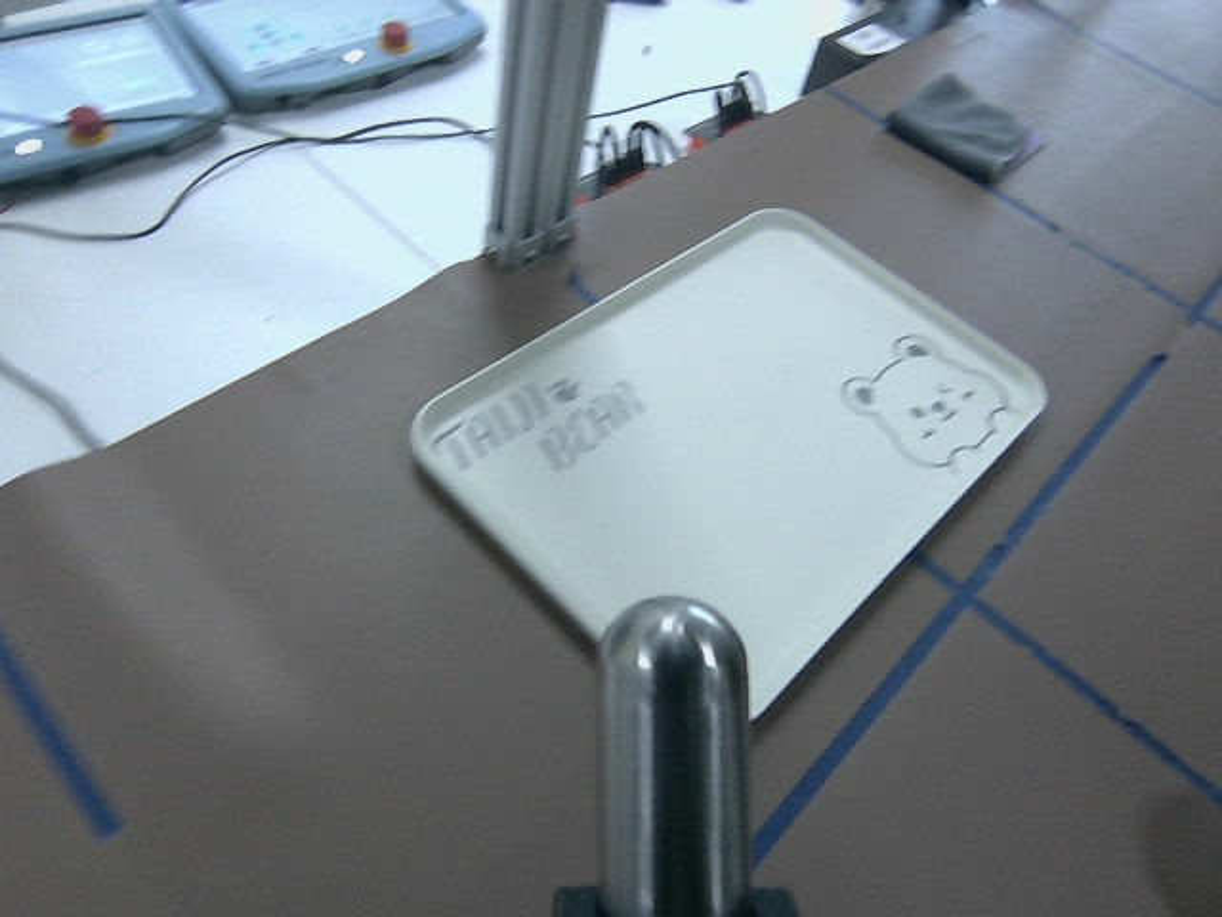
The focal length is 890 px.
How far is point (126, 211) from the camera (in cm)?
80.7
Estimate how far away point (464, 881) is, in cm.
38.8
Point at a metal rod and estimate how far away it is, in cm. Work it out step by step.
Position in the image: (673, 660)
Edges: (603, 758), (746, 757)
Size in the image = √((746 − 603)² + (758 − 757)²) = 143 px
True size ≈ 2.3 cm
Distance from the camera = focal length × true size / size in the image = 890 × 2.3 / 143 = 14.3 cm
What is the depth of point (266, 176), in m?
0.863
